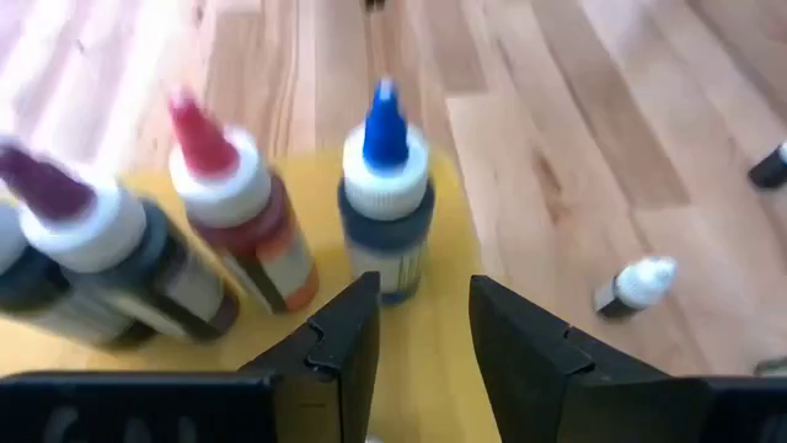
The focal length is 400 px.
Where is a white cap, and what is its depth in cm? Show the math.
Location: (643, 282)
Endpoints: (624, 302), (668, 257)
Apparent span = √((668 − 624)² + (302 − 257)²) = 63 px
Physical span ≈ 2.7 cm
Depth = focal length × physical span ÷ apparent span = 400 × 2.7 ÷ 63 = 17.1 cm
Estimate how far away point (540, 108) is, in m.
0.268
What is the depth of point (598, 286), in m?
0.206
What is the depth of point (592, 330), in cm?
19.4
